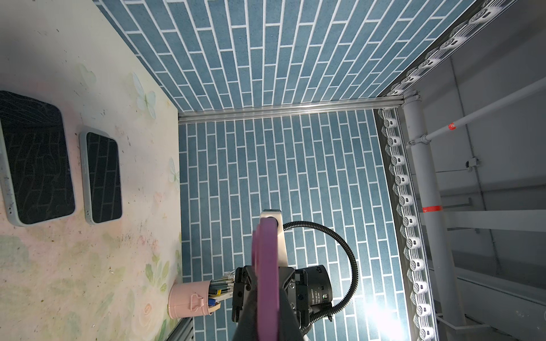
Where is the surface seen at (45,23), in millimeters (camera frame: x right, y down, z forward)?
(-315, -220, 276)

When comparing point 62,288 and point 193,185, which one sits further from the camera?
point 193,185

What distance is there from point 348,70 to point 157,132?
2.106ft

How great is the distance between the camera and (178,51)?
0.504m

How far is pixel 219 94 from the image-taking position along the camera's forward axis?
27.40 inches

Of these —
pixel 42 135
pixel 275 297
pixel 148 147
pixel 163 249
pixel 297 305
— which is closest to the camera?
pixel 275 297

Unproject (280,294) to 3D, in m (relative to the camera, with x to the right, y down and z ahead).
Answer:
(0.007, 0.045, 0.085)

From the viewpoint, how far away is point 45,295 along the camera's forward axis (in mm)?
246

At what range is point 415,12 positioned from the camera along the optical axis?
46.5cm

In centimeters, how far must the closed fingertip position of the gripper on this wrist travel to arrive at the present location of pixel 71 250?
34.9

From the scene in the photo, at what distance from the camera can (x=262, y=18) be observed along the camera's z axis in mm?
447

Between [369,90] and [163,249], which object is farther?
[369,90]

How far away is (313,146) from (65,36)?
0.719 meters

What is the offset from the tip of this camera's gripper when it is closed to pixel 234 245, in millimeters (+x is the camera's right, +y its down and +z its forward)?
(-120, 165, 655)

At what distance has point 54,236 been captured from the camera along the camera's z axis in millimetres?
264

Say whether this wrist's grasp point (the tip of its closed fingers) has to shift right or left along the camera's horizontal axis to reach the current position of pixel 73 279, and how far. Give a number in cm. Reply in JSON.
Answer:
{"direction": "left", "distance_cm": 28.7}

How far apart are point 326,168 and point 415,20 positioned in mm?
462

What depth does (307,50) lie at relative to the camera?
548 mm

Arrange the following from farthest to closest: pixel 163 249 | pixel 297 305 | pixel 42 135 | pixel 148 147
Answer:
pixel 163 249 > pixel 148 147 > pixel 42 135 > pixel 297 305

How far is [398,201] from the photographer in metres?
0.775

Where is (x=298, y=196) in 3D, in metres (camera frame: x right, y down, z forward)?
(0.130, 0.041, 0.771)

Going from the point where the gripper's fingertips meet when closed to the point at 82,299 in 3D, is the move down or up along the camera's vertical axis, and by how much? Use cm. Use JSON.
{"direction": "down", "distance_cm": 11.1}

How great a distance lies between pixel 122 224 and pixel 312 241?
2.002 ft

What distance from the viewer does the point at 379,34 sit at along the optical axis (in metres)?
0.516

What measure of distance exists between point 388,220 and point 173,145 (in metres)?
0.864

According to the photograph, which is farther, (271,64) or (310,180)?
(310,180)

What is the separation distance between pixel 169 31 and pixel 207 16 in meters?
0.097
